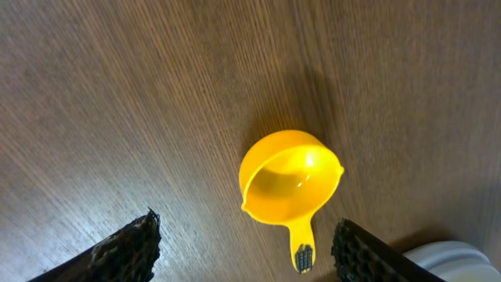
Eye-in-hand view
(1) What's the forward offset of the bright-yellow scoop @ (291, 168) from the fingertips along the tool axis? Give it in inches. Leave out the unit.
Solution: 3.5
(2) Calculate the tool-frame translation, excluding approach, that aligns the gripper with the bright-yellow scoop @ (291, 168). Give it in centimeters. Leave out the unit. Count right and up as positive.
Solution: +3.1, -2.8
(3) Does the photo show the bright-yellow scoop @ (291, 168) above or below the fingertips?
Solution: above
